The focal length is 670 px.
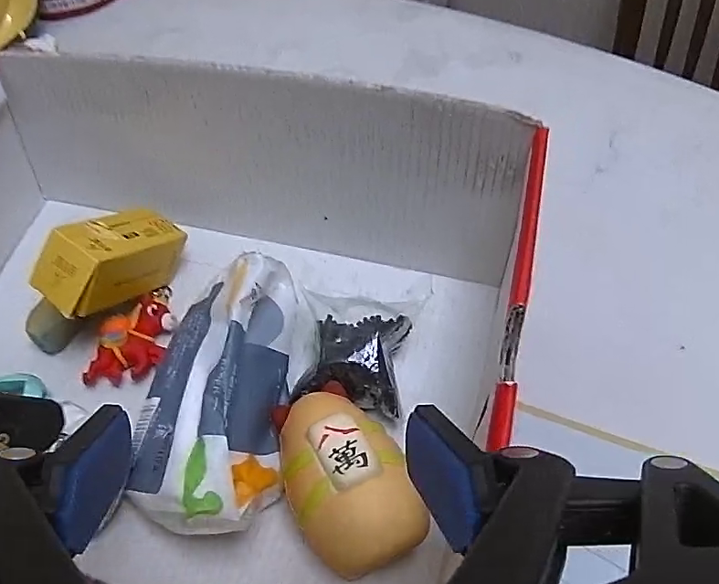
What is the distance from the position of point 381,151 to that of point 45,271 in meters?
0.158

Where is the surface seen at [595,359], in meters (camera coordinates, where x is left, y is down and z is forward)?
(-0.117, 0.034, 0.325)

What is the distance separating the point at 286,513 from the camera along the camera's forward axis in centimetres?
27.4

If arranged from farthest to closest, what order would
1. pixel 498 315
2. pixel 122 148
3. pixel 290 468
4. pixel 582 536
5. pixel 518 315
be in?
pixel 122 148 → pixel 498 315 → pixel 290 468 → pixel 518 315 → pixel 582 536

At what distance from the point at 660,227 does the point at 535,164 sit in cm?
16.8

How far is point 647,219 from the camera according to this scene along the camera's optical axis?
379 millimetres

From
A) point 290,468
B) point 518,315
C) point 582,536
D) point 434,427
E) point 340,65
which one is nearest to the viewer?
point 582,536

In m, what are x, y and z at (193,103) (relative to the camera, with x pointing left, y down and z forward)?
(0.076, -0.087, 0.303)

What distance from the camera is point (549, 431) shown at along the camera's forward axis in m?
0.302

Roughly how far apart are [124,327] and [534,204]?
0.195m

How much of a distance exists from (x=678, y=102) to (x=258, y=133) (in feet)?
1.048

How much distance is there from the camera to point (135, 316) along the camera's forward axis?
12.57 inches

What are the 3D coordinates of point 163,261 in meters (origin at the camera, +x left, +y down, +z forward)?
(0.096, -0.014, 0.325)

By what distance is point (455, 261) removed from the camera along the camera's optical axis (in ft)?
1.114

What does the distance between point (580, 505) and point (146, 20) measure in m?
0.530

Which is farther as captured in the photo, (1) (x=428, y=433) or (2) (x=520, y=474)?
(1) (x=428, y=433)

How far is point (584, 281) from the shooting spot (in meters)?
0.353

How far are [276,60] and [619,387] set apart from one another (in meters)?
0.321

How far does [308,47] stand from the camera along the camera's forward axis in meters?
0.479

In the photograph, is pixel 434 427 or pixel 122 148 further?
pixel 122 148

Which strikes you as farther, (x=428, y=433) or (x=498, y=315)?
(x=498, y=315)

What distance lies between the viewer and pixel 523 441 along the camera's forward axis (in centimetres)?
29.9

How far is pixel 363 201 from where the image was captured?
324 mm
